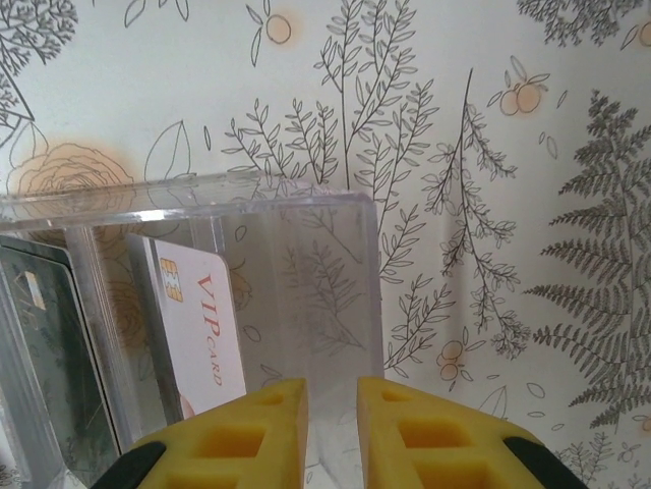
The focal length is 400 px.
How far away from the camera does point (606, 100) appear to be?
15.3 centimetres

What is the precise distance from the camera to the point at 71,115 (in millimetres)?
127

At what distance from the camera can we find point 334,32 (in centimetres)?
13.2

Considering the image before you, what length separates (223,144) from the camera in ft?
0.45

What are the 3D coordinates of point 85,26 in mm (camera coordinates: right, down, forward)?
(-75, -67, 122)

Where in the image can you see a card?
(198,331)

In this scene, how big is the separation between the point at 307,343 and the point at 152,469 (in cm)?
10.4

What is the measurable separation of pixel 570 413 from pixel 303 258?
153 mm

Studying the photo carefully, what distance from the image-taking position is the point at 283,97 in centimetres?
13.5

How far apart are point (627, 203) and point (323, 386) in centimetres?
14.9

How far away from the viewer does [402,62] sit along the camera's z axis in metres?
0.14

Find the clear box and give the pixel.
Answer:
(305, 265)

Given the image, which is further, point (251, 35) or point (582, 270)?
point (582, 270)

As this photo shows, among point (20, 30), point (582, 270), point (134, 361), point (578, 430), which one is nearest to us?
point (20, 30)

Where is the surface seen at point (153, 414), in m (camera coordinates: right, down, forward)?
(-0.069, 0.067, 0.155)

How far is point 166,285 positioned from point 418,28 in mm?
118

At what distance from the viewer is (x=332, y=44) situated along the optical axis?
0.13 m

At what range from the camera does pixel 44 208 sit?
12.0 cm

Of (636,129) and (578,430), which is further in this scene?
(578,430)
